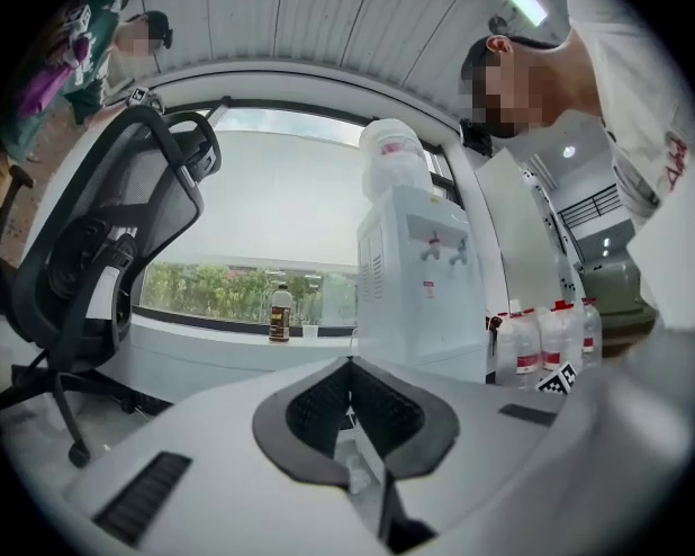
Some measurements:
1. Depth estimate for the surface at (345, 217), please. (Unit: metres) Return JSON.
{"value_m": 1.179}
2. At what distance from the camera does the surface at (484, 196) appear, in metres? Return JSON.
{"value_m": 1.226}
3. What depth would a depth sensor at the camera report for the surface at (360, 209), in metres? Return JSON.
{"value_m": 1.226}
4. What depth does the camera see the surface at (298, 325) at, in metres? Return JSON.
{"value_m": 0.952}
5. Measure the surface at (371, 125) to the surface at (314, 299), straight line. (Unit: metres) Return JSON.
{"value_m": 0.979}
6. Hey, which is nearer the camera, the surface at (371, 125) or the surface at (314, 299)? Return JSON.
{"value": "surface at (371, 125)"}
